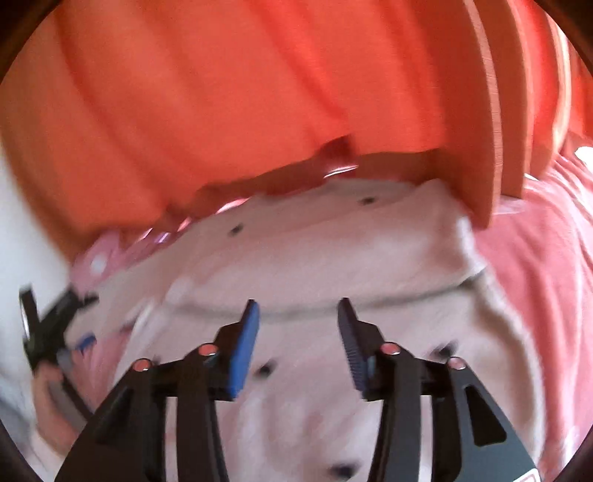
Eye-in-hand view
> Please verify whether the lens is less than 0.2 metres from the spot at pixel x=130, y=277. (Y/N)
N
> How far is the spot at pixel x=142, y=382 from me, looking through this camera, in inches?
2.2 inches
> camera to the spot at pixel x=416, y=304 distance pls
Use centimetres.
20.2 centimetres
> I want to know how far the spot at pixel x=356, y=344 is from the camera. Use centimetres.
8.3 centimetres
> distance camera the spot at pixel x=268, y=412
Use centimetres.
17.2 centimetres
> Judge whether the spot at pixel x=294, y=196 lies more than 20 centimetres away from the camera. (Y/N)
Y
